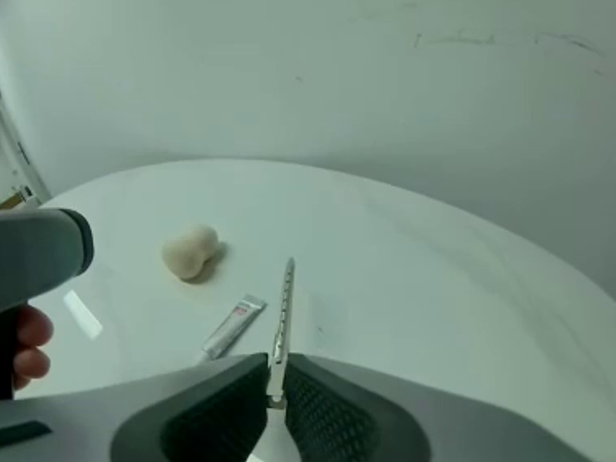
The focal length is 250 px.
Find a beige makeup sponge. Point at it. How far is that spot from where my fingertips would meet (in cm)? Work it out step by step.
Where the fingertips would meet: at (268, 357), depth ≈ 10.7 cm
Beige makeup sponge: at (191, 253), depth ≈ 21.1 cm
Ahead = object depth - fingertip depth = 21.1 - 10.7 = 10.4 cm
Right of the fingertips ≈ -7.4 cm
Down from the fingertips ≈ -4.2 cm
Distance = sqrt(ahead^2 + right^2 + down^2) = sqrt(10.4^2 + (-7.4)^2 + (-4.2)^2) = 13.4 cm
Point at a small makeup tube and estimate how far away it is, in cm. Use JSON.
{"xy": [234, 327], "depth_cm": 18.2}
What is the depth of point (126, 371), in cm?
16.7
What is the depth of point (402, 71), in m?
0.24
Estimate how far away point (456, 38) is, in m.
0.19
